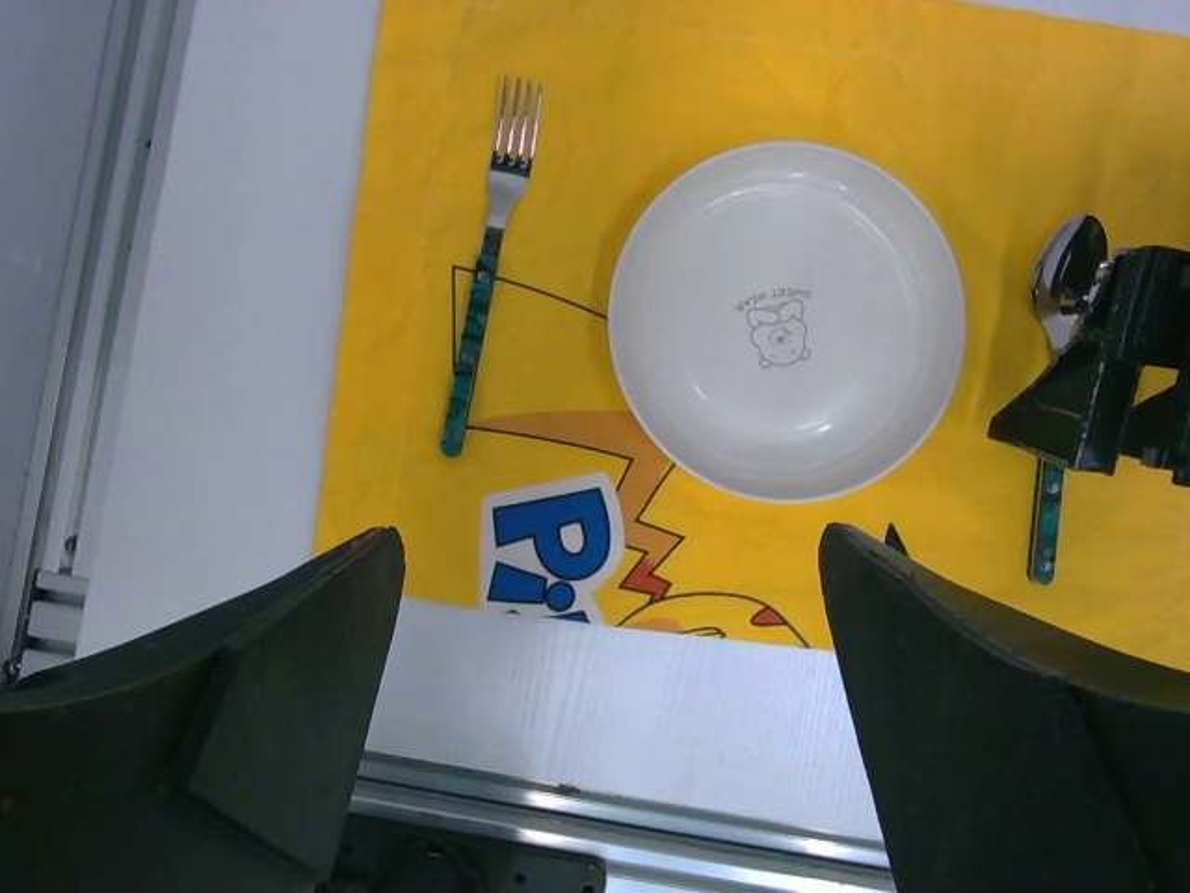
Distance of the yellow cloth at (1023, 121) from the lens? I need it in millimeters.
423
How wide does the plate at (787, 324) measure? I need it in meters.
0.197
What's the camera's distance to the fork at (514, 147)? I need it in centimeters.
41.6
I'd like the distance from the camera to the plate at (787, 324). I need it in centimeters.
41.9
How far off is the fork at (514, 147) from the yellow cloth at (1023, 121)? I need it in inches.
11.8
